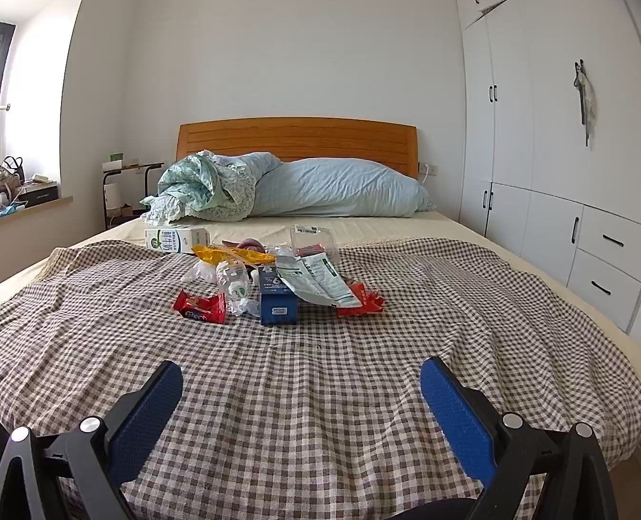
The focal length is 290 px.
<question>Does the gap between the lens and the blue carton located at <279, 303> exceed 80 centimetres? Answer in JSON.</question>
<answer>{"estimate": false}</answer>
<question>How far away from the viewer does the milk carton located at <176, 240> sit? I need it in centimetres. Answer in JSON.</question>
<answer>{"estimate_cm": 77.2}</answer>
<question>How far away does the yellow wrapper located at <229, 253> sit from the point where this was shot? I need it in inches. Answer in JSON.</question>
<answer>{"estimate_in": 24.2}</answer>
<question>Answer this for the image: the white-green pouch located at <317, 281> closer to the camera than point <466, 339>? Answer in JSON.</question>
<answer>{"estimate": false}</answer>
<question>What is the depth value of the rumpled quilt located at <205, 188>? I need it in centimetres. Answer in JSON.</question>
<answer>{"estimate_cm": 122.2}</answer>
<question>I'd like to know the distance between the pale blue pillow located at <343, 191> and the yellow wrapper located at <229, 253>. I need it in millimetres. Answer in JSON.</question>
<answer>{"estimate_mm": 870}</answer>
